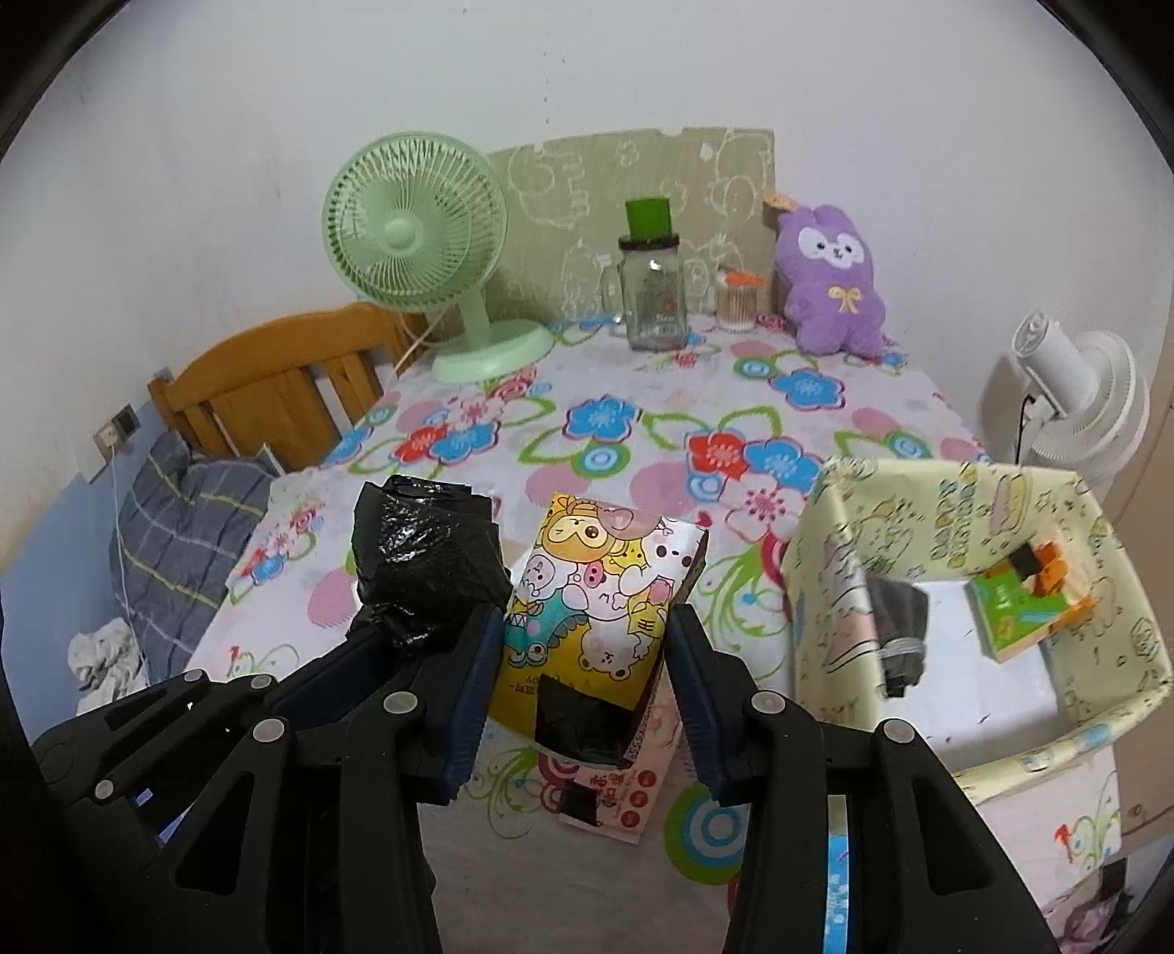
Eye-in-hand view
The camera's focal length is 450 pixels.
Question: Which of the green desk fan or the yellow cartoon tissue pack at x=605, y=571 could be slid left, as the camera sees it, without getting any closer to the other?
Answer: the green desk fan

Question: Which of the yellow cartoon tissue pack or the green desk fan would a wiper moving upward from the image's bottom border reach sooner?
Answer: the yellow cartoon tissue pack

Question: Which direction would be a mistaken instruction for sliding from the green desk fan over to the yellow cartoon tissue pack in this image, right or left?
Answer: left

